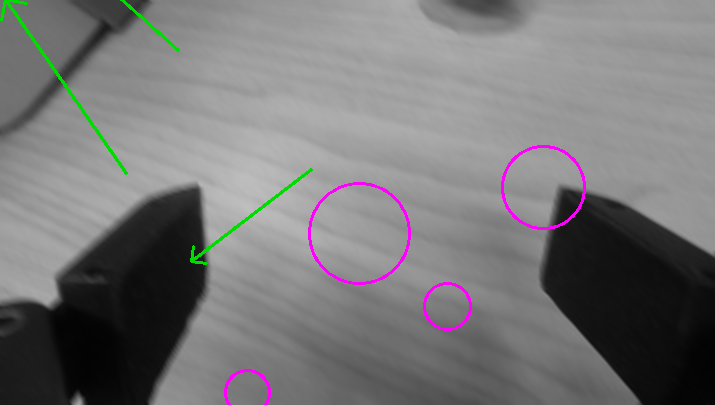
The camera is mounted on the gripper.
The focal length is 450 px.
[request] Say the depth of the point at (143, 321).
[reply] 7 centimeters
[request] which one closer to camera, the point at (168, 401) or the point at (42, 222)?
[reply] The point at (168, 401)
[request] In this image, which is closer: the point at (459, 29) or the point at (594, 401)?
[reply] The point at (594, 401)
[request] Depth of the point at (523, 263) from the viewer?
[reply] 13 centimeters
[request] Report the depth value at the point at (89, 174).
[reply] 16 centimeters
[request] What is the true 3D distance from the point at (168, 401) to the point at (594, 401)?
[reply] 11 centimeters
